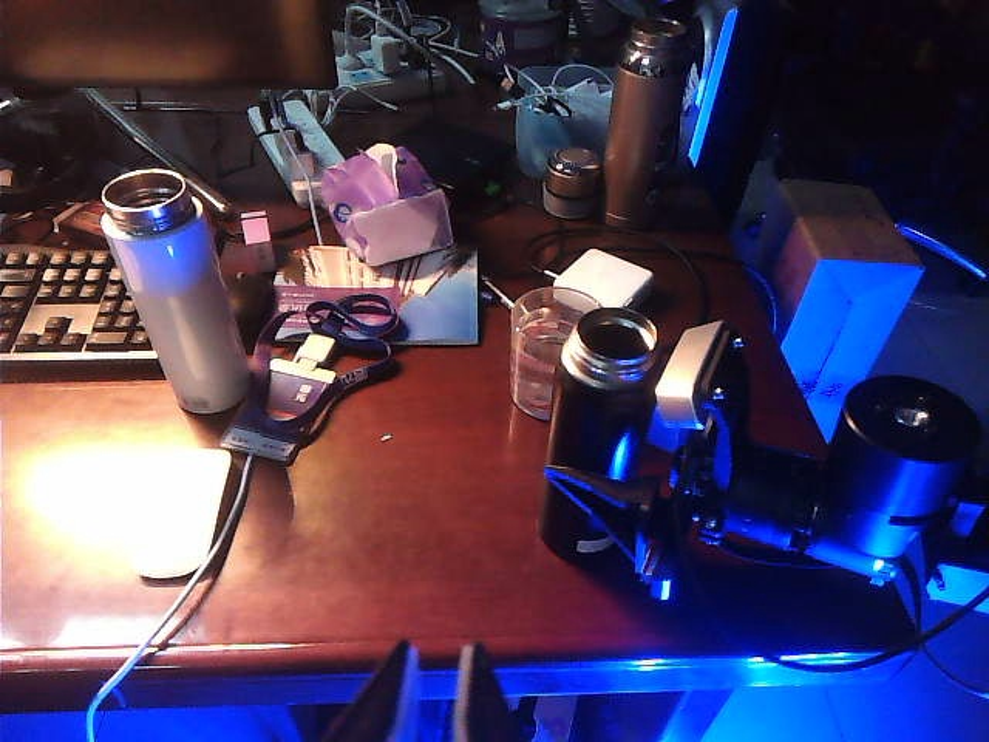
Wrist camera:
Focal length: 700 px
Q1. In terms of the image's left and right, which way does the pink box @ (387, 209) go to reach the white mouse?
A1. left

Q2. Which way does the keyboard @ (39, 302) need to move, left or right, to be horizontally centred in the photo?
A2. right

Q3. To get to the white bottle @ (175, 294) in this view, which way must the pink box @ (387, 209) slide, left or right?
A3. left

